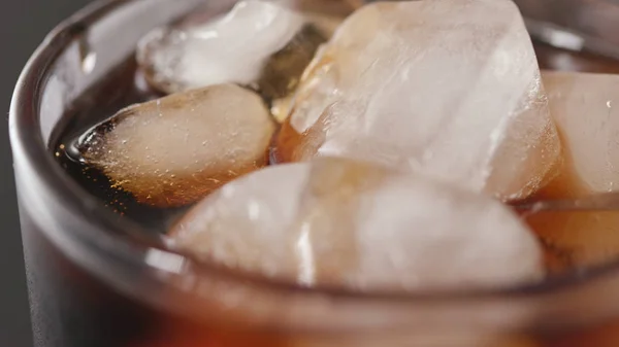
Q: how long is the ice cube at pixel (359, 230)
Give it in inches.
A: close to 1.4 in
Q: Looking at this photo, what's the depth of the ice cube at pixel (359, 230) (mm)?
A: About 127 mm.
